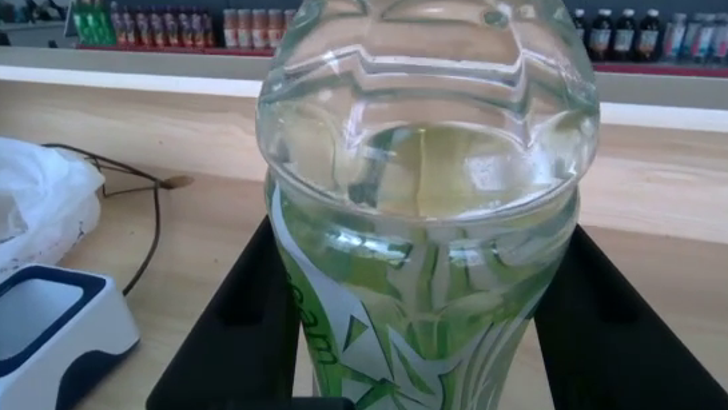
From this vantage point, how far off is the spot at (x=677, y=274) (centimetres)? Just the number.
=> 39.4
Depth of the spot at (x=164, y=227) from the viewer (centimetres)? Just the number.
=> 52.0
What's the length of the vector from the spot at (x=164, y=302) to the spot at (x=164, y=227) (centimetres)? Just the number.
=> 14.1
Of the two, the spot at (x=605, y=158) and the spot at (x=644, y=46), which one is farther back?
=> spot at (x=644, y=46)
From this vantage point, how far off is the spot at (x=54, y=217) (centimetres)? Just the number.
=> 46.5
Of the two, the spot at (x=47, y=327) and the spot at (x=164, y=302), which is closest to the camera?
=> spot at (x=47, y=327)
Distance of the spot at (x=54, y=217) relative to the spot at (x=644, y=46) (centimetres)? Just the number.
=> 178.8
